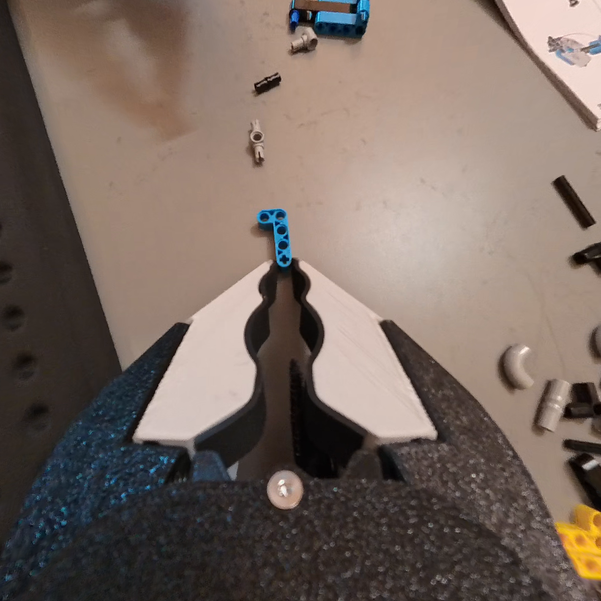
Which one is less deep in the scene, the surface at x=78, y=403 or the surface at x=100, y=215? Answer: the surface at x=78, y=403
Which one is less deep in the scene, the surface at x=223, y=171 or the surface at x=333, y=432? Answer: the surface at x=333, y=432
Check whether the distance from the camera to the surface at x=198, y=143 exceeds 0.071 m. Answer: yes
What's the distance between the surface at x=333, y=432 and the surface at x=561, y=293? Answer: 0.160 m
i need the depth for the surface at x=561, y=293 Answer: 0.163 m
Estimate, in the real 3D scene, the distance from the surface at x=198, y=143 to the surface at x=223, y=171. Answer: 0.023 m
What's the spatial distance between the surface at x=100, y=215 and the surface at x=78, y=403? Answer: 0.095 m
